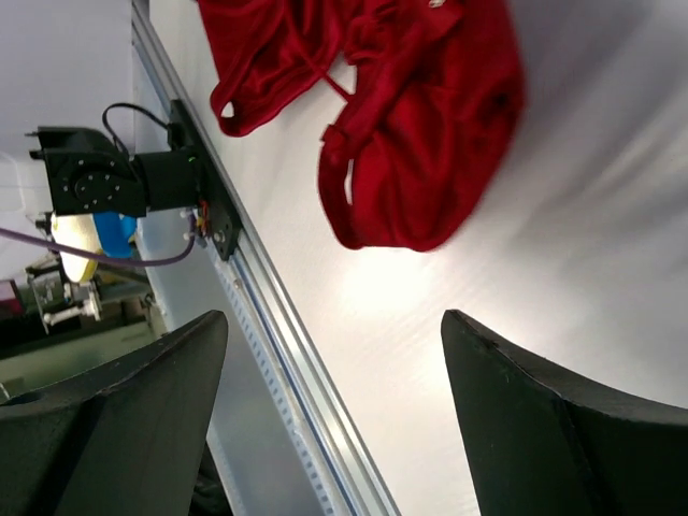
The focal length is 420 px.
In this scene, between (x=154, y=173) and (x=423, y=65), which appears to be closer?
(x=423, y=65)

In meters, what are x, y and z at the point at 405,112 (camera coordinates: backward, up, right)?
(-0.160, 0.057, 0.024)

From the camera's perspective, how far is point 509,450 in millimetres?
92

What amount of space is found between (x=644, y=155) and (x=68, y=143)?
1.428 feet

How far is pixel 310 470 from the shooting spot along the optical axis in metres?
0.401

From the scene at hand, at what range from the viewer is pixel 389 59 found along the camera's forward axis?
0.519ft

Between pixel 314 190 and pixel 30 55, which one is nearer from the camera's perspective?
pixel 314 190

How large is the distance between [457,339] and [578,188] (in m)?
0.068

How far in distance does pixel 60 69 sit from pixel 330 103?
0.565m

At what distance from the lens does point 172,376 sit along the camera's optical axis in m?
0.100

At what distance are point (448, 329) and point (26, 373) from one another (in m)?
5.722

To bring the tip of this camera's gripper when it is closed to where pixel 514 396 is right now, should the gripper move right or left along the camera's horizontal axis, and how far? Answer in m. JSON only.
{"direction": "right", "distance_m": 0.040}

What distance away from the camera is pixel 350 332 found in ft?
0.962

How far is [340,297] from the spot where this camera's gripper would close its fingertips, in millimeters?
144

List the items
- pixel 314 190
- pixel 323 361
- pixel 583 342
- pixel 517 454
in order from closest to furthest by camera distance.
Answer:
1. pixel 517 454
2. pixel 583 342
3. pixel 314 190
4. pixel 323 361

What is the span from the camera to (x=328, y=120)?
0.849 ft

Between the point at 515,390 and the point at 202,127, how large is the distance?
0.447 metres

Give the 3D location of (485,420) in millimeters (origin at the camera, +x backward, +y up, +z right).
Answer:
(-106, -40, 36)

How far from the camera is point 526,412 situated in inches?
3.30

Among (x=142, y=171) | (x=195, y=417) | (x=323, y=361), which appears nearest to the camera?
(x=195, y=417)

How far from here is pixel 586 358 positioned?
0.155 m

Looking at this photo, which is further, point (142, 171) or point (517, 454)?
point (142, 171)

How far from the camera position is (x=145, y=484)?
3.41 inches

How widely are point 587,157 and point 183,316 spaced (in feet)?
2.305

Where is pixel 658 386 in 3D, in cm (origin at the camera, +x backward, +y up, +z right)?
(-13.7, -4.1, 10.3)

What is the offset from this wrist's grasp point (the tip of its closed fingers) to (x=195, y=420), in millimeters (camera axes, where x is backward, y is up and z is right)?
(33, -24, -37)

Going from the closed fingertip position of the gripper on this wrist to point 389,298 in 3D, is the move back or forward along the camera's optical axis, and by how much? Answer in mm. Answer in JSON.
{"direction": "forward", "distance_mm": 98}
